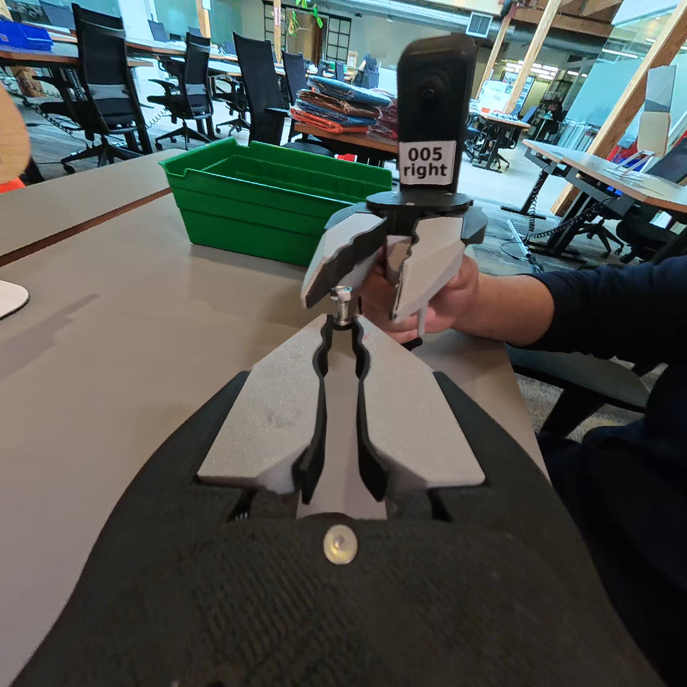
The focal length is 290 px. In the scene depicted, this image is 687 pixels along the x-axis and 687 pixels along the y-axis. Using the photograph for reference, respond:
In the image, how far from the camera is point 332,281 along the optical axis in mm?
144

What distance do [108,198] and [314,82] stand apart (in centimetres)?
144.3

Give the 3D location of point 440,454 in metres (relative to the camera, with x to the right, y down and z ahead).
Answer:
(0.023, 0.027, 0.069)

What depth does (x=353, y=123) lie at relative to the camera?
146.7 centimetres

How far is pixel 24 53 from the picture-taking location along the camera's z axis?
1651 millimetres

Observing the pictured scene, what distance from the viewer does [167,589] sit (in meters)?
0.04

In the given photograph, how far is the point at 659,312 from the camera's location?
296 mm

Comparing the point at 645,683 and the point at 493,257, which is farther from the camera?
the point at 493,257

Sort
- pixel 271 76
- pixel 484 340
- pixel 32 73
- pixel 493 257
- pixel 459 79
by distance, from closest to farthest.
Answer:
pixel 459 79
pixel 484 340
pixel 271 76
pixel 493 257
pixel 32 73

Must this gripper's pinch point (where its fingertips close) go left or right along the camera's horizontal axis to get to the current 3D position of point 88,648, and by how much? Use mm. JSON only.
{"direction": "left", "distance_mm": 34}

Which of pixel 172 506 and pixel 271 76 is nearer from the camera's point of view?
pixel 172 506

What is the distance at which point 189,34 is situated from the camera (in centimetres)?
262.6

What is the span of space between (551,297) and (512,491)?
0.34 meters

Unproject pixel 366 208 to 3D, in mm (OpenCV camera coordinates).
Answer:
(17, -98, 209)

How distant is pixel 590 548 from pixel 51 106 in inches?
140.34

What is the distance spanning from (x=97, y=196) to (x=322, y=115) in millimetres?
1389

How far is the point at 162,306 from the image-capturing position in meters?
0.31

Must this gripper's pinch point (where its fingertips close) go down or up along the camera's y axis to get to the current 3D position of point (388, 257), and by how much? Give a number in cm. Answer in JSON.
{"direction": "up", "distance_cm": 4.9}

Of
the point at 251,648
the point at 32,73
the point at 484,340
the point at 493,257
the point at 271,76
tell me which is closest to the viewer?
the point at 251,648

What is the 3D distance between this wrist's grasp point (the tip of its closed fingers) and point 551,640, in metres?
0.13

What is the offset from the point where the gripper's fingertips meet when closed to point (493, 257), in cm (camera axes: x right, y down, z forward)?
(129.5, -72.5, 233.4)

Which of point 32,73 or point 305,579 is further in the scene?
point 32,73

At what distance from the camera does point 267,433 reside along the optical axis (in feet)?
0.24

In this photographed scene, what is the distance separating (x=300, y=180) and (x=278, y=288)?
26.2 cm

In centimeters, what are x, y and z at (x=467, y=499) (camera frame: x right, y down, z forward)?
(2.6, 3.3, 6.0)

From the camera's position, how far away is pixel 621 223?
2192 mm

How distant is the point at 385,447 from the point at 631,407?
1.788 ft
